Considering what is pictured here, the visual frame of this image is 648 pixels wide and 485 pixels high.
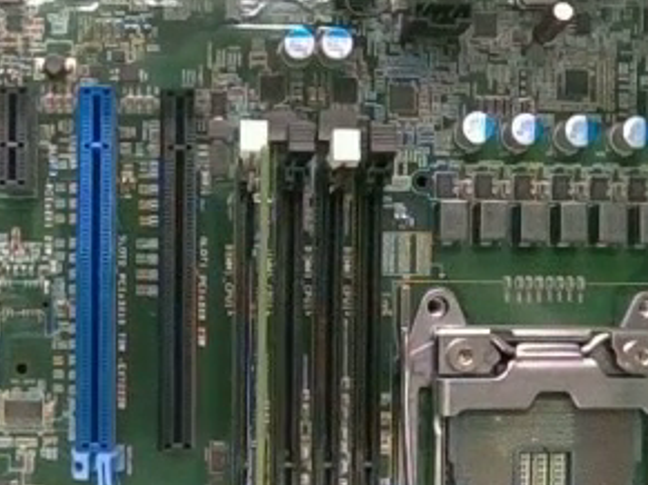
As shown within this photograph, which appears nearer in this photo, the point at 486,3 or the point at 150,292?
the point at 150,292

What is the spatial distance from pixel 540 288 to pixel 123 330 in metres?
0.11

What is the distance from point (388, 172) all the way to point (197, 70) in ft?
0.18

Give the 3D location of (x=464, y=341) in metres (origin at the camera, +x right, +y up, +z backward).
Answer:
(0.036, -0.026, -0.229)

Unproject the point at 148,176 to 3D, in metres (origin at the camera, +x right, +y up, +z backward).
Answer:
(-0.045, 0.017, -0.226)

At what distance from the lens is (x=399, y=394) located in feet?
0.75

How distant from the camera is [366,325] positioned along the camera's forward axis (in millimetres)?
229

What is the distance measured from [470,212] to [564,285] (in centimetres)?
3.2

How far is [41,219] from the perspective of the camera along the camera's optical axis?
221 mm

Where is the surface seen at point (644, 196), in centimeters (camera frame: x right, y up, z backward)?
(8.4, 1.1, -24.5)

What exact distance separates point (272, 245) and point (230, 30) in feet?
0.19

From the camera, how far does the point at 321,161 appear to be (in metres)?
0.23

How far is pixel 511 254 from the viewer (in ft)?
0.78

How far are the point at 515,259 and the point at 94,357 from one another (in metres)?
0.11

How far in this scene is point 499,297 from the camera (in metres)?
0.24

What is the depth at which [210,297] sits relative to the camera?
22.6cm

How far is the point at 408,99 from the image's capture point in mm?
238

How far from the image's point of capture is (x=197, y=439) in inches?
8.72

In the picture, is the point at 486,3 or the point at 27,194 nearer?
the point at 27,194
